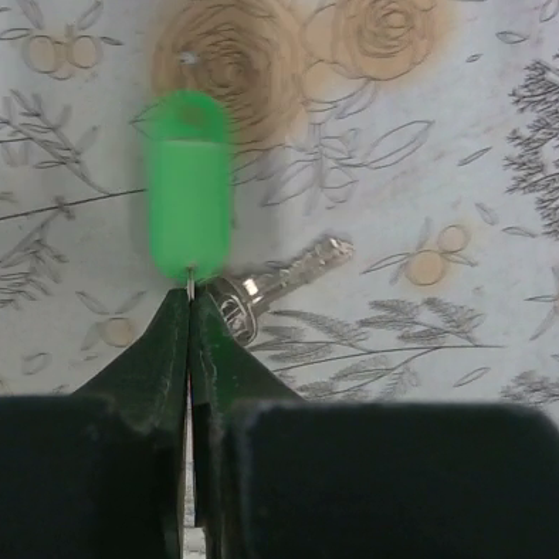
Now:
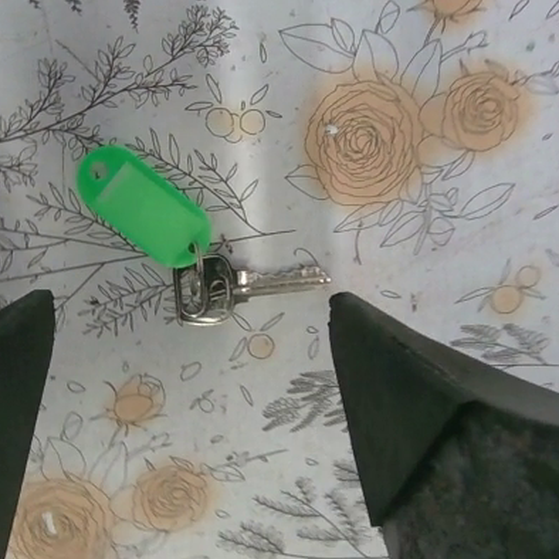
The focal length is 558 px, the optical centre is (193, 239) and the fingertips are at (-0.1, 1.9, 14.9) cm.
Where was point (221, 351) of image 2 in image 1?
[70, 339]
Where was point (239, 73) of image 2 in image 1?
out of view
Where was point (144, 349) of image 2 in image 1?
out of view
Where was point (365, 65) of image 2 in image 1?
out of view
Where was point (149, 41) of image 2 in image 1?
out of view
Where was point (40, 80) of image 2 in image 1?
out of view
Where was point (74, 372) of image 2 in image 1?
out of view
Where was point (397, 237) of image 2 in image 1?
[283, 194]
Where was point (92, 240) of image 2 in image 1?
out of view
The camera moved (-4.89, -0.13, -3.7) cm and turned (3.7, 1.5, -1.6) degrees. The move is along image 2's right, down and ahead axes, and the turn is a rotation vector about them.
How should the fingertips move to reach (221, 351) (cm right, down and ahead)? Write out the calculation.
Match in image 1: (70, 339)
Lens distortion: small
Without the rotation = (70, 339) rotated by (-3.7, -1.5, 1.6) degrees = (49, 374)
Parallax in x = 49 - 221 = -172 px
Pixels from centre = 49 - 193 = -144 px
Depth = (focal length * move right - pixels from centre * move ahead) / parallax = (558 * (-4.89) - (-144) * (-3.7)) / (-172) = (-2728.62 - 532.8) / (-172) = -3261.42 / (-172) = 19.0 cm
Right of the camera = (x - centre x) * depth / focal length = (221 - 193) * 19.0 / 558 = 1.0 cm
Down from the camera = (y - centre y) * depth / focal length = (351 - 239) * 19.0 / 558 = 3.8 cm
From the fingertips = (right, down, depth) - fingertips = (1.0, 3.8, 19.0) - (-0.1, 1.9, 14.9) = (1.1, 1.9, 4.1) cm
Would the fingertips close on that exact spot? no
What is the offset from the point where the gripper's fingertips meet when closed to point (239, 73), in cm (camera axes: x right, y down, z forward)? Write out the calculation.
Match in image 1: out of view, so can't triangulate
Depth ≈ 17.5 cm
Right of the camera = (x - centre x) * depth / focal length = (239 - 193) * 17.5 / 558 = 1.4 cm
Down from the camera = (y - centre y) * depth / focal length = (73 - 239) * 17.5 / 558 = -5.2 cm
From the fingertips = (right, down, depth) - fingertips = (1.4, -5.2, 17.5) - (-0.1, 1.9, 14.9) = (1.5, -7.1, 2.6) cm
Would the fingertips close on that exact spot? no
